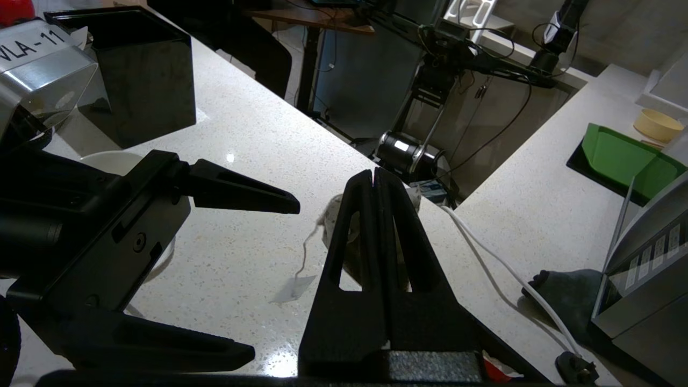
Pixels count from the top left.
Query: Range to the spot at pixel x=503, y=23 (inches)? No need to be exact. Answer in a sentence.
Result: The distance from the camera to the spot at pixel x=503, y=23 is 64 in.
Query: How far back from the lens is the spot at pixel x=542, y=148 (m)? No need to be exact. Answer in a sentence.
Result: The spot at pixel x=542, y=148 sits 0.82 m from the camera.
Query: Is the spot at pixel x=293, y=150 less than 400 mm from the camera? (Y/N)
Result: N.
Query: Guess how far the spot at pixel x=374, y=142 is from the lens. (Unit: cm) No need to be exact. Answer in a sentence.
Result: In camera coordinates, the spot at pixel x=374, y=142 has a depth of 177 cm.
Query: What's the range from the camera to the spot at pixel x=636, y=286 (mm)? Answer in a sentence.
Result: The spot at pixel x=636, y=286 lies at roughly 379 mm from the camera.
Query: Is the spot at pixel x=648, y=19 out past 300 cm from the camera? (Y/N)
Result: N.
